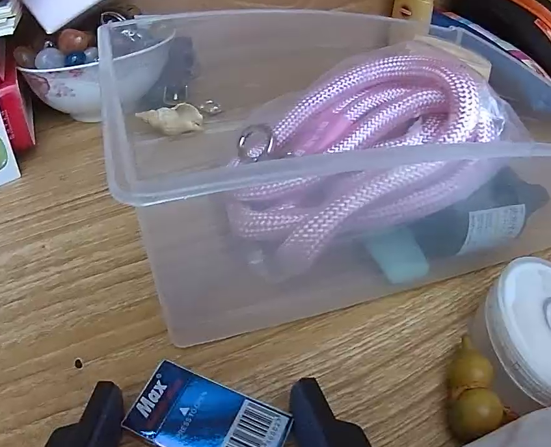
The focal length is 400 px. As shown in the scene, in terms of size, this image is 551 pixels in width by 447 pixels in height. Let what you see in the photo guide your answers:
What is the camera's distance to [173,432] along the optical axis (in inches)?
4.08

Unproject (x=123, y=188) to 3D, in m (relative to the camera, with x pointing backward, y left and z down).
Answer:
(-0.079, 0.031, -0.008)

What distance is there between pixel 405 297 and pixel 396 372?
0.037m

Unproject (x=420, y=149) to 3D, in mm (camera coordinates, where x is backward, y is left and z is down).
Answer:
(-103, -39, -21)

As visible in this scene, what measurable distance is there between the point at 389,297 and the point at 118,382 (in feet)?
0.365

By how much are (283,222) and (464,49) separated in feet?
0.728

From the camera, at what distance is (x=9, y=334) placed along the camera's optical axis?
0.409 feet

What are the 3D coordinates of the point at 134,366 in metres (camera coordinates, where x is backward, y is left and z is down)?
(-0.124, 0.048, 0.048)

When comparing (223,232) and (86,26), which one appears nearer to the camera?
(223,232)

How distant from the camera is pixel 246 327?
13.7 cm

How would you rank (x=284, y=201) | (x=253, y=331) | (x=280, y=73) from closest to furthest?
(x=284, y=201) → (x=253, y=331) → (x=280, y=73)

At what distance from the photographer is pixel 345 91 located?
0.170 m

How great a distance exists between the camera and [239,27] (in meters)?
0.210

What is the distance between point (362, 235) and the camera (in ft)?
0.396

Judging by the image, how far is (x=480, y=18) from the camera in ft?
1.198

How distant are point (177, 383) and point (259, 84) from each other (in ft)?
0.625

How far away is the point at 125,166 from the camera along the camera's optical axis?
0.084 metres

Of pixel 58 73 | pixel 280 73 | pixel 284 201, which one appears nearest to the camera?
pixel 284 201

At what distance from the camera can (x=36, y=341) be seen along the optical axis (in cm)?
12.5

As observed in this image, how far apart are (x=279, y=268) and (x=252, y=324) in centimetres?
3.1

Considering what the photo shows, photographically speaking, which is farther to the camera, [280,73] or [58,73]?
[280,73]

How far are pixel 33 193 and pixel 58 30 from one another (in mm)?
102

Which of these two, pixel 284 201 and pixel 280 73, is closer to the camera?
pixel 284 201
